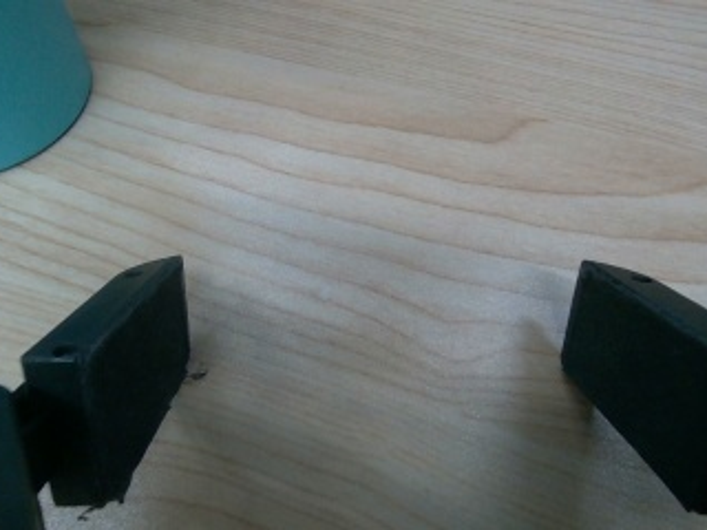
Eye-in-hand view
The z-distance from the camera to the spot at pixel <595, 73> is 0.146 m.
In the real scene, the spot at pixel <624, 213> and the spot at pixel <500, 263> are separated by 0.036 m, point to point.
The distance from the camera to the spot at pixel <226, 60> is 0.143 m.
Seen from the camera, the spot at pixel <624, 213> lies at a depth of 0.123 m.
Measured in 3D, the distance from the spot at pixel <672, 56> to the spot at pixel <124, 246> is 0.168 m.
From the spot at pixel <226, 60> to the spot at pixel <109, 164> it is 0.048 m.
